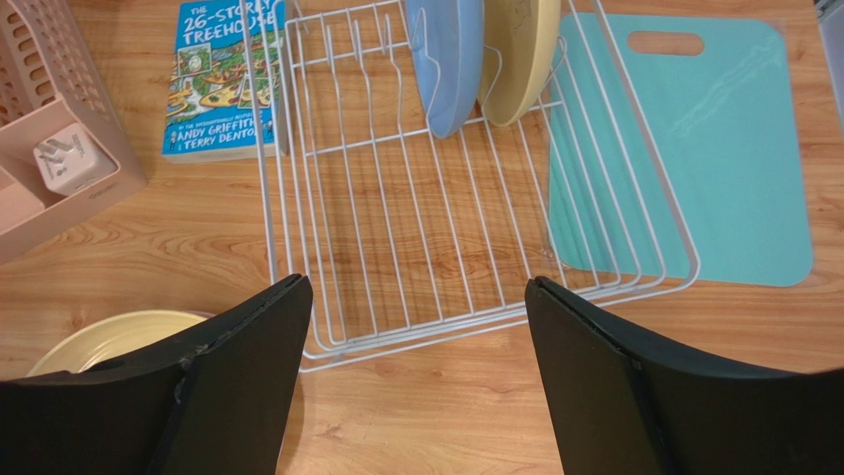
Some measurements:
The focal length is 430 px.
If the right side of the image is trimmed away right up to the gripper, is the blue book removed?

No.

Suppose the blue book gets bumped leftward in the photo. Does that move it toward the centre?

No.

